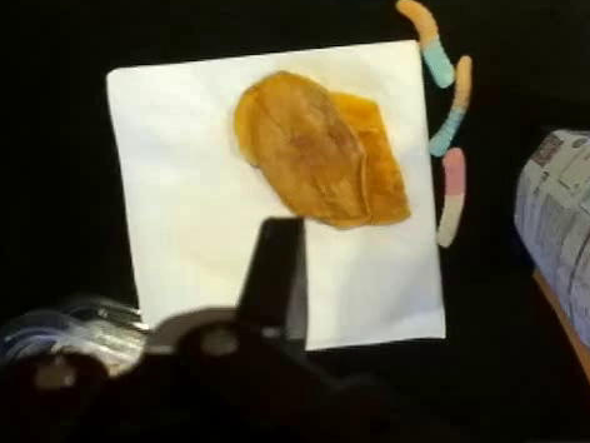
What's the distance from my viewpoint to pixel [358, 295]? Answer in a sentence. Pixel [358, 295] has a depth from the camera of 515 millimetres.
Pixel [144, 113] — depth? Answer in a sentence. The camera sees pixel [144, 113] at a depth of 503 millimetres.
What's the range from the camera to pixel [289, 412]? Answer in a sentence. In camera coordinates, pixel [289, 412] has a depth of 98 millimetres.
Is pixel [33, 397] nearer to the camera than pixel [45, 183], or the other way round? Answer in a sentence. Of pixel [45, 183] and pixel [33, 397], the one in front from the camera's view is pixel [33, 397].
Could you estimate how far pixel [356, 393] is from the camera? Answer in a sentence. Pixel [356, 393] has a depth from the camera of 99 millimetres.
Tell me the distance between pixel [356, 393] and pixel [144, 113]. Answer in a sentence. A straight line from pixel [356, 393] to pixel [144, 113] would be 421 millimetres long.
